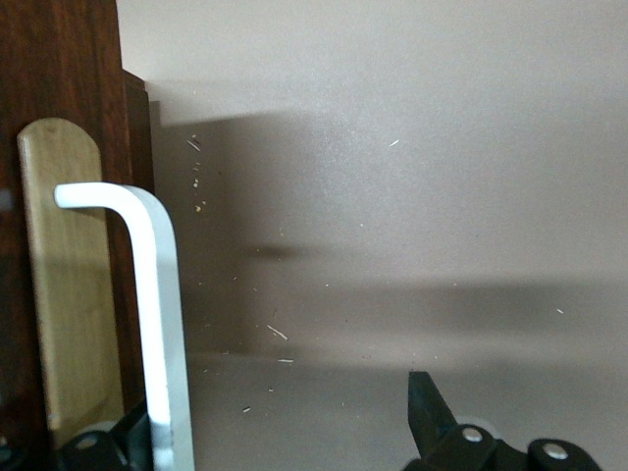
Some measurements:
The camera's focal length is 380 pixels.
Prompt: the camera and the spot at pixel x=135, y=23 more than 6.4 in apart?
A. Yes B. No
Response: A

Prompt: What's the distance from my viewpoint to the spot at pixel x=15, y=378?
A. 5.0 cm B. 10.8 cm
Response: B

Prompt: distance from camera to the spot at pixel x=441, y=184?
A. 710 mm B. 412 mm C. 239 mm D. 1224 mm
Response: C

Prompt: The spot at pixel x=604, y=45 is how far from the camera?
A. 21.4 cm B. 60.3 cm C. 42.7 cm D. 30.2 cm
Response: A

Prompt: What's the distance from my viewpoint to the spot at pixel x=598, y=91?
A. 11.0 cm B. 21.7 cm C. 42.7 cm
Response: B

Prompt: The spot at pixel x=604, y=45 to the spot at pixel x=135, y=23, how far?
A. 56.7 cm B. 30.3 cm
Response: B

